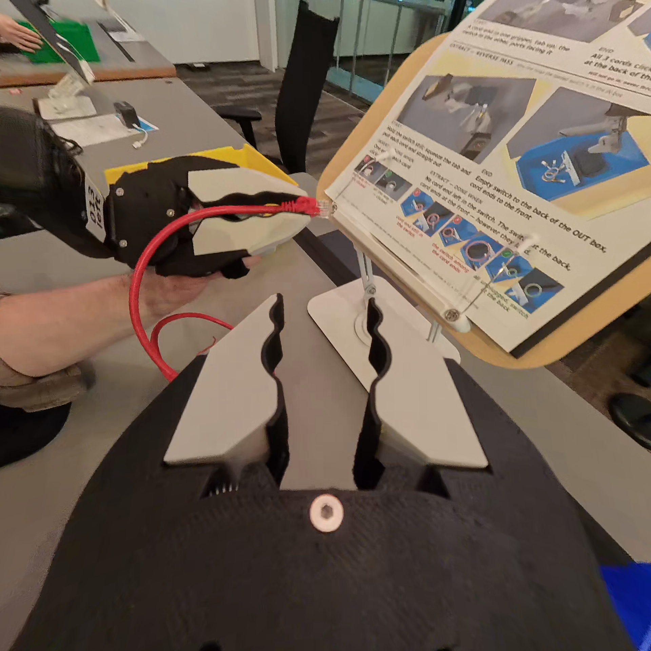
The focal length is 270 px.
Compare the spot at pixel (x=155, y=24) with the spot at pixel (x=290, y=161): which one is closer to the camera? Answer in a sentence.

The nearer one is the spot at pixel (x=290, y=161).

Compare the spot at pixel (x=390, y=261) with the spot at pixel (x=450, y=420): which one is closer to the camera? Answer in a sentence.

The nearer one is the spot at pixel (x=450, y=420).

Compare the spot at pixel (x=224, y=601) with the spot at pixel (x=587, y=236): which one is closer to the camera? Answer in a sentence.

The nearer one is the spot at pixel (x=224, y=601).

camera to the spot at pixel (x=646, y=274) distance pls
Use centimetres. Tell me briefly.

Depth: 19.5cm.

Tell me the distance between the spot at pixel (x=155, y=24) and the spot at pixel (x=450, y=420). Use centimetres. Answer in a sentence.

They're about 543.6cm apart.

